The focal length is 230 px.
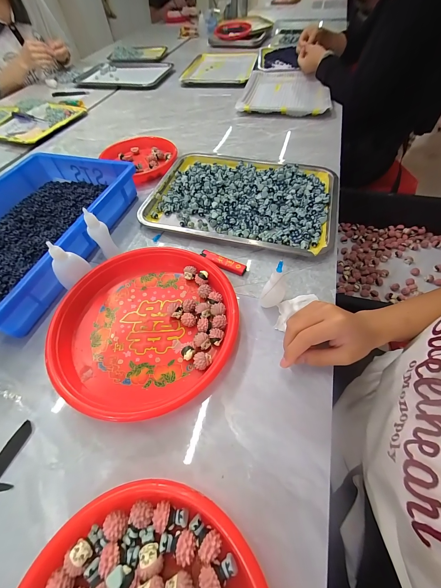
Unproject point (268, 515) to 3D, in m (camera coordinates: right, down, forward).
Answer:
(0.044, 0.200, 0.210)

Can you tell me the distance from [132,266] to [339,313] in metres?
0.297

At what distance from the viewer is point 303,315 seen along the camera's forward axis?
0.871 ft

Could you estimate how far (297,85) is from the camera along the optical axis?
32.80 inches

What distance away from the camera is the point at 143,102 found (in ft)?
2.684

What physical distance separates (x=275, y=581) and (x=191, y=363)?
0.195 metres

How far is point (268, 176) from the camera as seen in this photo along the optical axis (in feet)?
1.563

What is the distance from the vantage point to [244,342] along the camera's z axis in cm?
30.3

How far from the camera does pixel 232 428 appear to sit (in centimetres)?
25.0

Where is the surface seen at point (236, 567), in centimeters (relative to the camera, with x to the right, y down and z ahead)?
(1.2, 21.6, 18.3)

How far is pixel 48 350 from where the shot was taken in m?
0.277

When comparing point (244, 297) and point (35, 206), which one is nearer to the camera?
point (244, 297)

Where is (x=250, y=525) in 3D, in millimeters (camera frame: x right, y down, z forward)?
(27, 207, 207)

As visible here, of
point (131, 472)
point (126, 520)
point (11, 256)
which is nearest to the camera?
point (126, 520)

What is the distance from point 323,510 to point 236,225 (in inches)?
15.14

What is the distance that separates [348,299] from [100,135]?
2.638 ft

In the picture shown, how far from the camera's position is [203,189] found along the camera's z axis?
460 millimetres

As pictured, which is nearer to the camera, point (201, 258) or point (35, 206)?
point (201, 258)

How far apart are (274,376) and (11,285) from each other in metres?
0.394

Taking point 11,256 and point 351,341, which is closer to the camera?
point 351,341

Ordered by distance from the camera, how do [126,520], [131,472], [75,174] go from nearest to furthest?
[126,520]
[131,472]
[75,174]

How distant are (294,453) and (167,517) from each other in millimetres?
129

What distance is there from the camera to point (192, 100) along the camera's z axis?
0.828 metres
